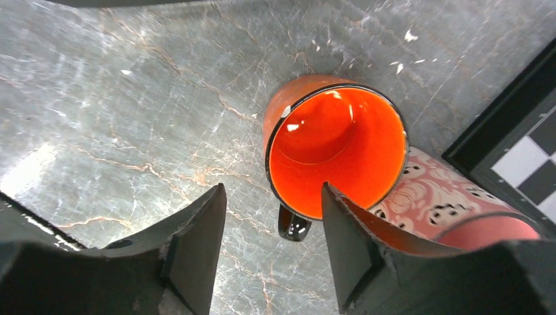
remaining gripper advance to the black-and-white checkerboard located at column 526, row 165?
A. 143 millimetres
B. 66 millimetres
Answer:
B
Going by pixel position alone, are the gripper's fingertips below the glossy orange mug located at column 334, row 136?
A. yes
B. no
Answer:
A
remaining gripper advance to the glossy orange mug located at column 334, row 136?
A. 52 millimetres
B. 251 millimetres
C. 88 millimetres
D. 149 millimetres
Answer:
C
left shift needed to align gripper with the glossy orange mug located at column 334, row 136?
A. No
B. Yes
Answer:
A
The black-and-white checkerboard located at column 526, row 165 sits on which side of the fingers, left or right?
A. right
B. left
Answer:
A
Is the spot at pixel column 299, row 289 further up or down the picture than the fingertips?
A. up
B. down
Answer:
B
